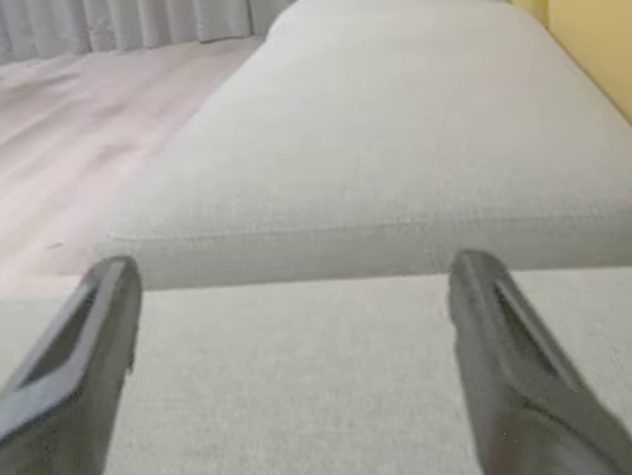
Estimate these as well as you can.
**Ranking pixel (x=618, y=182) and pixel (x=110, y=72) by distance from the camera, which comes out farther?**
pixel (x=110, y=72)

**What's farther from the viewpoint: pixel (x=136, y=27) or pixel (x=615, y=363)?**
pixel (x=136, y=27)

**Tell me the distance between pixel (x=150, y=241) and pixel (x=615, y=363). Measure in cm. Leave out the unit.**
45.3

**Tell me how far into the scene pixel (x=478, y=289) sits, measured from the camera. Measure in cm. Leave out the unit.**
9.9

**What's the distance between pixel (x=478, y=289) and pixel (x=618, y=182) in cm? Leave out the unit.**
63.6

**How far does pixel (x=448, y=236) lie from the point of view of this shot in cm? Leave out the unit.**
65.7

**What's the camera depth reading for pixel (x=150, y=241) in cm? Leave out the unit.**
70.8

**Distance, pixel (x=448, y=236) to pixel (x=110, y=72) in cm? Leave out the unit.**
294.1

